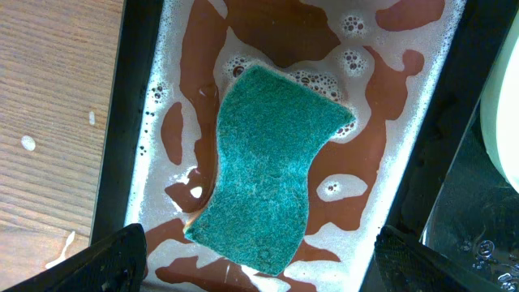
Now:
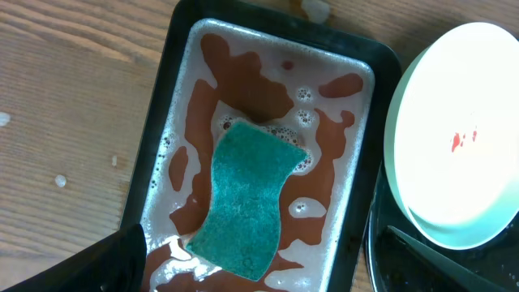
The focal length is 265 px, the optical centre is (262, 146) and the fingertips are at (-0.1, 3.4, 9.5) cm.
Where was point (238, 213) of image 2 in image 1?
[252, 194]
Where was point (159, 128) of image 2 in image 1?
[143, 75]
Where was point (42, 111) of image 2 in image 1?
out of view
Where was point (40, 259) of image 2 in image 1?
[20, 232]
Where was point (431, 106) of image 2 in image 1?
out of view
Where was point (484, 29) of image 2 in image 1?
out of view
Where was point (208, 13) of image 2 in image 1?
out of view
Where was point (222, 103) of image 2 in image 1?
[232, 38]
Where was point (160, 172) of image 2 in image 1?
[149, 135]
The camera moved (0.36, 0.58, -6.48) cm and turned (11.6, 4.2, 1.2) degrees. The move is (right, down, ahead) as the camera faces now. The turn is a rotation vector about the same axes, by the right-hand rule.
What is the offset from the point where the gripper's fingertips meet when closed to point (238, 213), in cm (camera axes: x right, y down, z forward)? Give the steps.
In image 1: (252, 194)
Lens distortion: small
Corrected for the turn = (252, 194) rotated by (-11.6, -4.2, -1.2) degrees = (233, 253)
Disparity in y = 253 - 213 = 40 px
Pixels from centre = 253 - 146 = 107 px
Depth = (focal length · move down - pixels from centre · move ahead) / disparity = (265 · 0.58 - 107 · (-6.48)) / 40 = (153.7 - (-693.36)) / 40 = 847.06 / 40 = 21.2 cm
Right of the camera = (x - centre x) · depth / focal length = (238 - 262) · 21.2 / 265 = -1.9 cm
Down from the camera = (y - centre y) · depth / focal length = (213 - 146) · 21.2 / 265 = 5.4 cm
Offset = (right, down, depth) - fingertips = (-1.9, 5.4, 21.2) - (-0.1, 3.4, 9.5) = (-1.8, 2.0, 11.7) cm
Between the fingers? no
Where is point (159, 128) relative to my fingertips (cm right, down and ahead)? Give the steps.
In image 1: (143, 75)
Lens distortion: small
Corrected for the turn = (143, 75) rotated by (-11.6, -4.2, -1.2) degrees = (122, 131)
Disparity in x = 122 - 159 = -37 px
Pixels from centre = 122 - 262 = -140 px
Depth = (focal length · move right - pixels from centre · move ahead) / disparity = (265 · 0.36 - (-140) · (-6.48)) / (-37) = (95.4 - 907.2) / (-37) = -811.8 / (-37) = 21.9 cm
Right of the camera = (x - centre x) · depth / focal length = (159 - 262) · 21.9 / 265 = -8.5 cm
Down from the camera = (y - centre y) · depth / focal length = (128 - 146) · 21.9 / 265 = -1.5 cm
Offset = (right, down, depth) - fingertips = (-8.5, -1.5, 21.9) - (-0.1, 3.4, 9.5) = (-8.4, -4.9, 12.4) cm
Between the fingers? no
